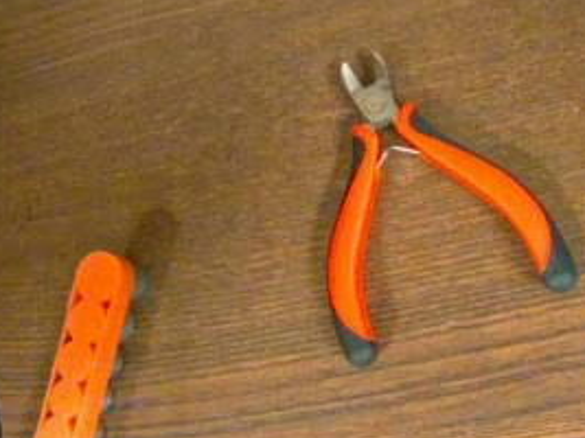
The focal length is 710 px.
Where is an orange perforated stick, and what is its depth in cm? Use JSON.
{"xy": [104, 285], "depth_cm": 25.7}
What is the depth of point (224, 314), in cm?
26.3
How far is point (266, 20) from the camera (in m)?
0.295
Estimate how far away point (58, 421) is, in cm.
24.7
